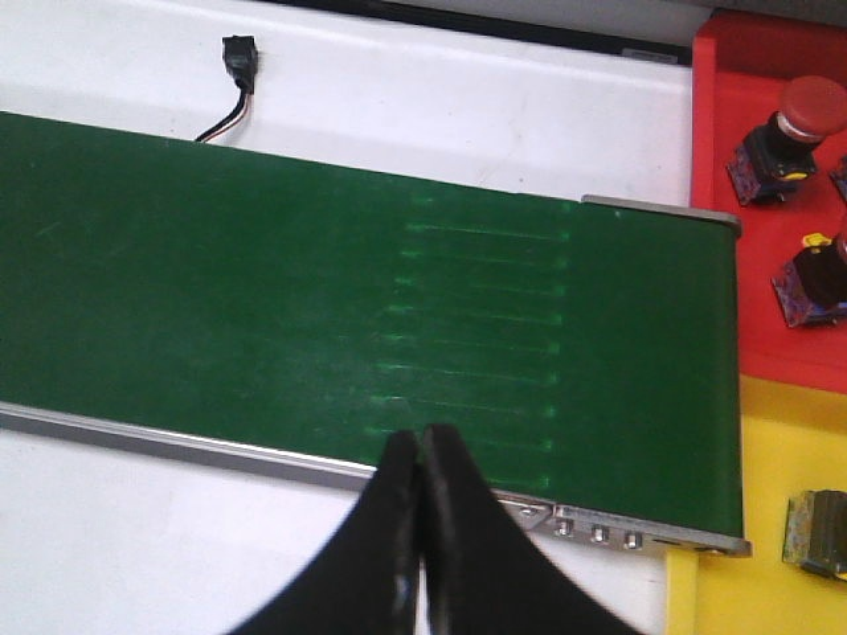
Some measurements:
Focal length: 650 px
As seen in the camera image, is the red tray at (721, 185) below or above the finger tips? Above.
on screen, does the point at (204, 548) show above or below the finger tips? Below.
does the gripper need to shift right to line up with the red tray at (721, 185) Yes.
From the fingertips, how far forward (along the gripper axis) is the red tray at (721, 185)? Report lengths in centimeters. 31.2 centimeters forward.
